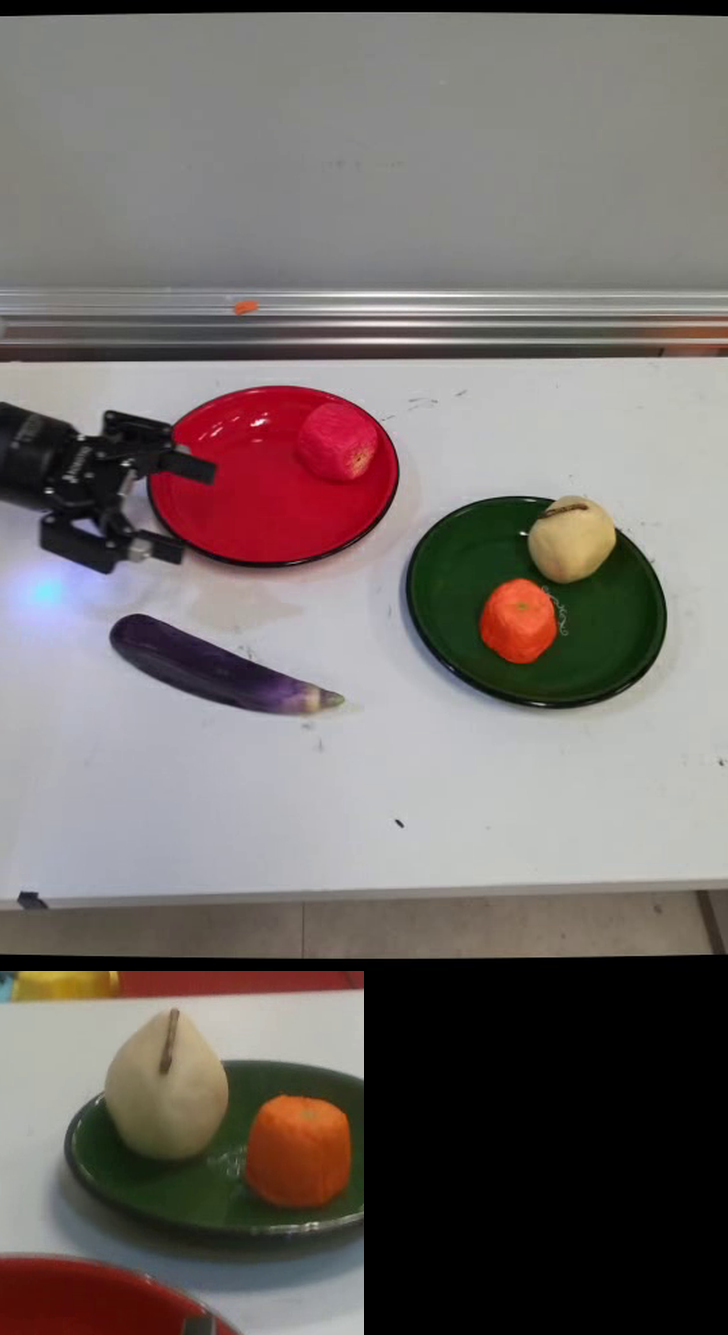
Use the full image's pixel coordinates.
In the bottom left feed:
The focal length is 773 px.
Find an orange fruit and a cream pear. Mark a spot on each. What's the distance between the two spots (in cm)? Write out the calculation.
Orange fruit: pixel (299, 1152), depth ≈ 43.9 cm
Cream pear: pixel (166, 1087), depth ≈ 45.7 cm
Gap across the image ≈ 8.7 cm
Depth gap = 45.7 - 43.9 = 1.8 cm
Straight-line distance = √(gap across the image² + depth gap²) = √(8.7² + 1.8²) = 8.9 cm
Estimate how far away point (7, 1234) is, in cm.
43.6
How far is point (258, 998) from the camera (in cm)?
79.2
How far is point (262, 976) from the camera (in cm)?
105.3
